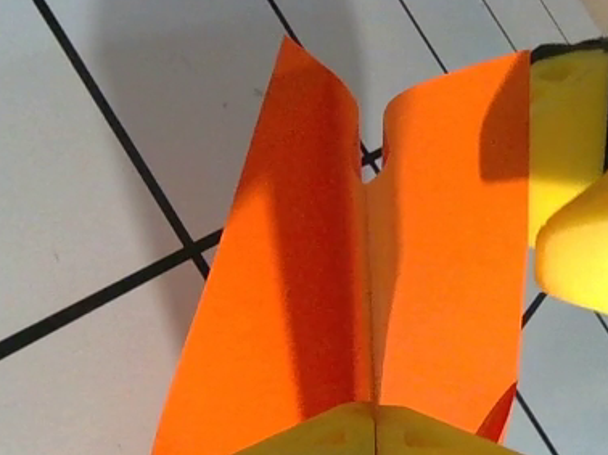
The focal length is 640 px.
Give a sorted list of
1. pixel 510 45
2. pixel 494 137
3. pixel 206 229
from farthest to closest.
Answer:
pixel 510 45, pixel 206 229, pixel 494 137

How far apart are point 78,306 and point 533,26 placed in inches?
15.47

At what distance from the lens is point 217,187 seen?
0.213 m

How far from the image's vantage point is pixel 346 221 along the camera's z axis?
13.7 cm

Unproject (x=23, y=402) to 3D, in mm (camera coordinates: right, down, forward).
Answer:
(-64, 40, 153)

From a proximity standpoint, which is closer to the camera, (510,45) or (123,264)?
(123,264)

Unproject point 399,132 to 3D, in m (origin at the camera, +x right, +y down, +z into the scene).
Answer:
(0.021, -0.021, 0.137)

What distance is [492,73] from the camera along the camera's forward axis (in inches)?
5.47

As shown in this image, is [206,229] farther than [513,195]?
Yes

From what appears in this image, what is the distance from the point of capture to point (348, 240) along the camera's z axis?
0.448 feet

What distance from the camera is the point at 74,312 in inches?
6.63

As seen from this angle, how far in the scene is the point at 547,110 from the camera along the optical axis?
152mm

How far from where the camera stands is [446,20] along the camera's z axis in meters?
0.362

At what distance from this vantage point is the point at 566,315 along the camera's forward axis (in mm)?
313

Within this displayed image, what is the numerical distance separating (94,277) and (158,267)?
1.9 centimetres

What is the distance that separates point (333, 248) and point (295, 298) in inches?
0.55

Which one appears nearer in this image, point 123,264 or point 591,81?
point 591,81

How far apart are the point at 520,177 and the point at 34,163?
12.8 cm

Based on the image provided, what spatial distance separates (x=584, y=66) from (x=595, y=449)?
0.653 feet

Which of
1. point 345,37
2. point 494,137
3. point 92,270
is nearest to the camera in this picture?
point 494,137

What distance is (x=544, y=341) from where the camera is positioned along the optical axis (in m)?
0.292

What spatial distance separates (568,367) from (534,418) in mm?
45

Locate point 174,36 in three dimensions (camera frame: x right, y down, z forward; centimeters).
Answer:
(-4.5, -6.8, 22.7)
